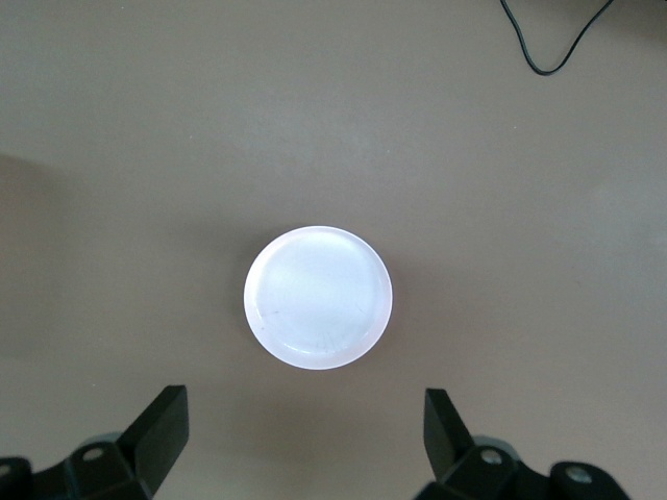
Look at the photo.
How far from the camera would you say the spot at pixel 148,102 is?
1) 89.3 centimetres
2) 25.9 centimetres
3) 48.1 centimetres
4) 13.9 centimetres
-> 3
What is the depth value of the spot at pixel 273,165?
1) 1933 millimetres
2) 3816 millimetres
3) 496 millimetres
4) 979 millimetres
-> 3
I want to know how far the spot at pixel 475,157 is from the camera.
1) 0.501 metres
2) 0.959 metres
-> 1
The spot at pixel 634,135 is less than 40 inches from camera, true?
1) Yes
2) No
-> 1
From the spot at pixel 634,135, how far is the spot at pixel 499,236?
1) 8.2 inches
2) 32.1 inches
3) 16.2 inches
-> 1
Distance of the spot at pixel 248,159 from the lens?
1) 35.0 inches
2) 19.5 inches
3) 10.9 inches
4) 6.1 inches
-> 2
